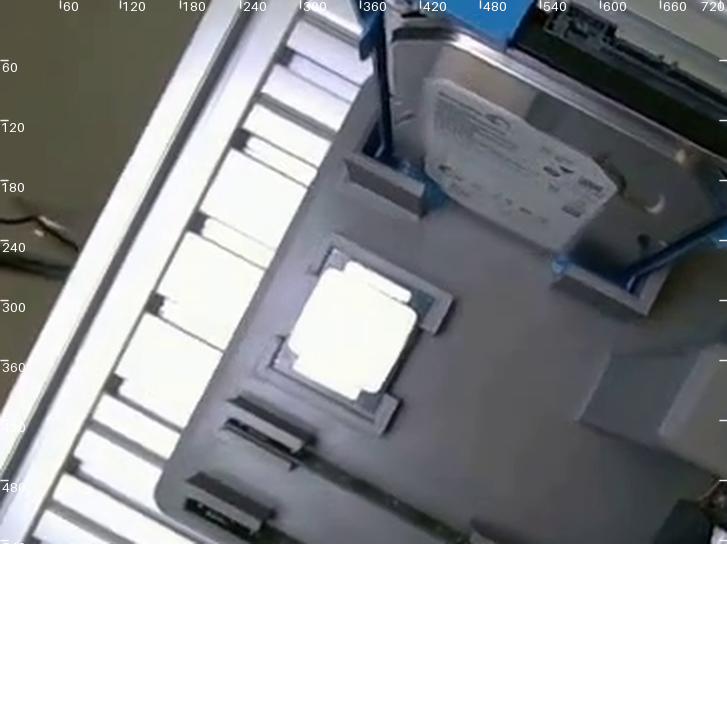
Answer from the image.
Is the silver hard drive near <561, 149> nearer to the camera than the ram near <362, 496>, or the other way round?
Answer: silver hard drive
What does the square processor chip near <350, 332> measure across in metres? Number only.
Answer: 0.042
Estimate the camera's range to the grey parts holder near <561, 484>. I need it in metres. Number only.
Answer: 0.326
